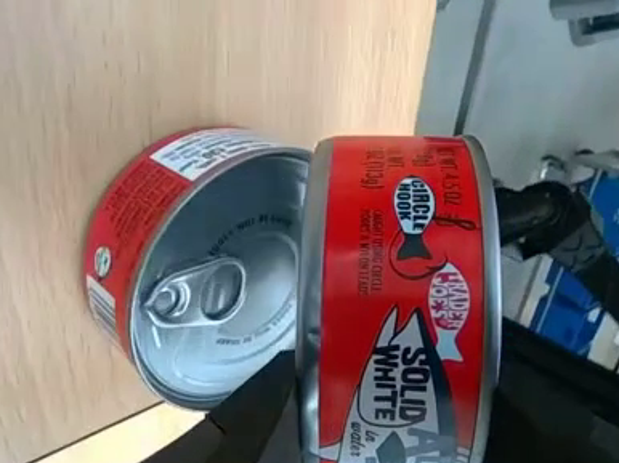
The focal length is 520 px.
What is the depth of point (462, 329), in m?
0.085
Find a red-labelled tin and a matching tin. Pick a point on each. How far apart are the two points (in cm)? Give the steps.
Red-labelled tin: at (400, 313), depth ≈ 8.5 cm
Matching tin: at (193, 263), depth ≈ 13.5 cm
Difference in the image plane ≈ 4.9 cm
Depth difference = 13.5 − 8.5 = 5.0 cm
Straight-line distance = √(difference in the image plane² + depth difference²) = √(4.9² + 5.0²) = 7.0 cm
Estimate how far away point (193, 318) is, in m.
0.142
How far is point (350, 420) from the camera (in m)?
0.087
